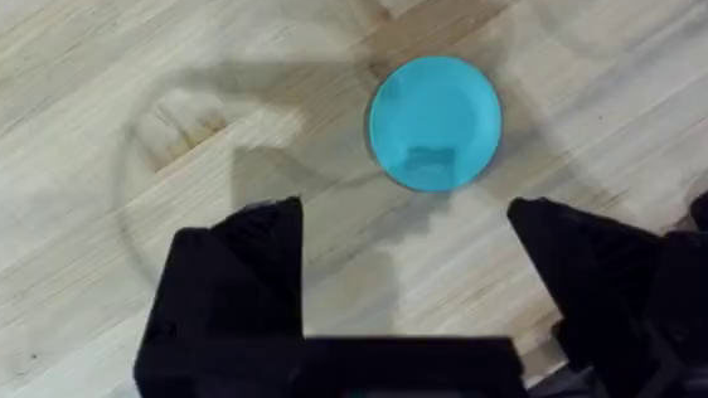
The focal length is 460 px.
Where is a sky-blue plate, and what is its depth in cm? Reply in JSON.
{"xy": [436, 112], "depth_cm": 39.5}
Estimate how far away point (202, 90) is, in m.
0.38
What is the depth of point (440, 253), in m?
0.41
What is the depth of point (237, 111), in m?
0.39
